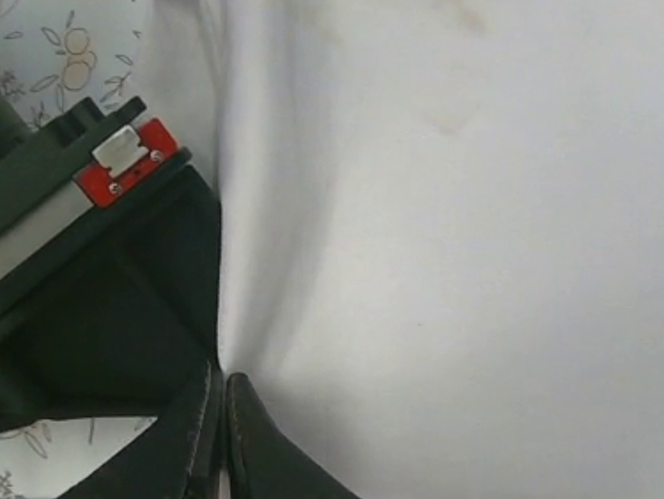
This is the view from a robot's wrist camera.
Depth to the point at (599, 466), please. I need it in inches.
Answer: It's about 7.2 inches away.
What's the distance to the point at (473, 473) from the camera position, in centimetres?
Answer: Its depth is about 18.0 centimetres.
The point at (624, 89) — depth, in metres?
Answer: Roughly 0.191 metres from the viewpoint.
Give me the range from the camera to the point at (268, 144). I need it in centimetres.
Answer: The point at (268, 144) sits about 16.4 centimetres away.
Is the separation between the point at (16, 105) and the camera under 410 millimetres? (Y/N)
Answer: Y
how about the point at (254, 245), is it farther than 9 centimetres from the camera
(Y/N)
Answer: Y
